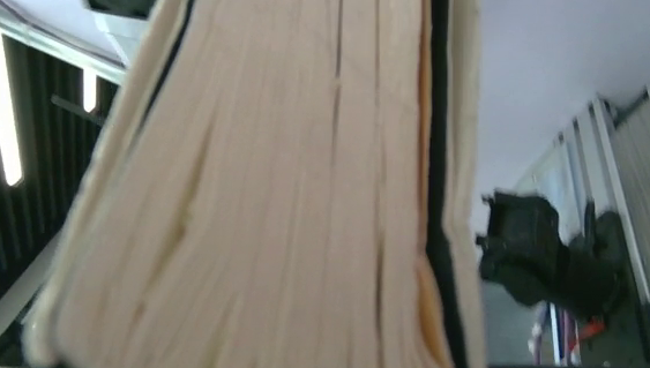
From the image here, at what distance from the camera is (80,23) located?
798 mm

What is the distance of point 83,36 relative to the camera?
2.669 feet

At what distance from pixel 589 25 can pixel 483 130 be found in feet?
0.644

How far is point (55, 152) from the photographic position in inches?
121.96

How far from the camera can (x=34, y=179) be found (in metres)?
3.006

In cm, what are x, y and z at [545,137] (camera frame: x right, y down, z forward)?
(32.6, -6.7, 73.9)

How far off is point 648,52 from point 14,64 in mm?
2937

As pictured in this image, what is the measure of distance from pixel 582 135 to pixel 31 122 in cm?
301.0

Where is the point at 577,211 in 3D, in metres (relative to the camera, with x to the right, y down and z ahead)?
(0.307, 0.034, 0.600)

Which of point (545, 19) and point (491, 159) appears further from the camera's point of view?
point (491, 159)

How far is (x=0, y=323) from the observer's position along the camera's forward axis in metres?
2.810

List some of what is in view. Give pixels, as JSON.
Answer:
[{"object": "page block", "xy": [282, 228]}]

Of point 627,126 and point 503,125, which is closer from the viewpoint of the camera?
point 627,126

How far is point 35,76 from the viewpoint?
9.265ft

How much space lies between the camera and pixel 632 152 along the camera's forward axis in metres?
0.557

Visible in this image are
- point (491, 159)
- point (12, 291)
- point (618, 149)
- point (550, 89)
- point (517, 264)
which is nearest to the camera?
point (517, 264)

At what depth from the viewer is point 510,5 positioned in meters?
0.628

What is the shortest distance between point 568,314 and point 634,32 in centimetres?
36.7
